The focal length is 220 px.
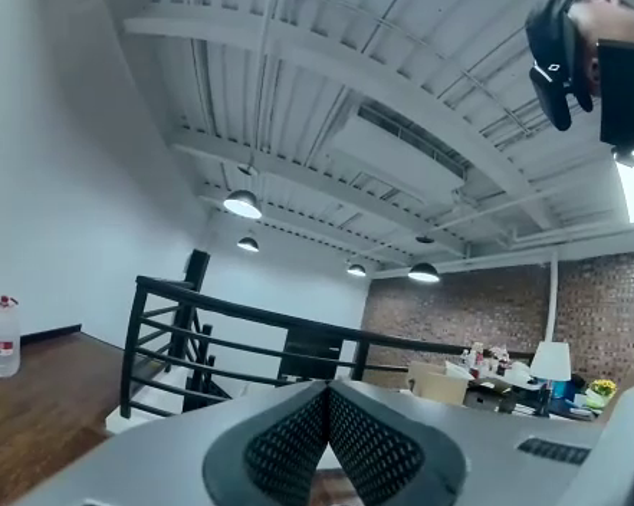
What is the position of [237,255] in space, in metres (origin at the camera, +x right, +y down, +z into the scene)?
(-2.015, 0.042, 5.403)

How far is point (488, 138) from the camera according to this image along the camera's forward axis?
65.30 inches

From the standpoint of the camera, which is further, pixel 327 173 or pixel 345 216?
pixel 345 216

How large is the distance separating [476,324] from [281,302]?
4.409 metres

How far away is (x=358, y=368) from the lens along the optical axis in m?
1.350

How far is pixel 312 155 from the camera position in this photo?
9.260 ft

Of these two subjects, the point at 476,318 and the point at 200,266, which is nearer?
the point at 200,266

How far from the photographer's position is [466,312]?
3.442 meters

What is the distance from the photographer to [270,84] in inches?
72.83

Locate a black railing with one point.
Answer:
(212, 332)

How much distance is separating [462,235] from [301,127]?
10.968 feet

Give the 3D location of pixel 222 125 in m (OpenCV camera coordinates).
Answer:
(-1.266, -1.693, 2.581)

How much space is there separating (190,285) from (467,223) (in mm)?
4019

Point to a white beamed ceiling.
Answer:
(304, 59)

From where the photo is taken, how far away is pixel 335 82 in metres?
1.715

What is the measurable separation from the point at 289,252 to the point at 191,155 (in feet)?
10.602

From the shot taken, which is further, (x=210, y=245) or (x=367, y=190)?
(x=210, y=245)

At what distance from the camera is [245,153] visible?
291.1cm

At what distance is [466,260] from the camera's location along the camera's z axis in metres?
3.727
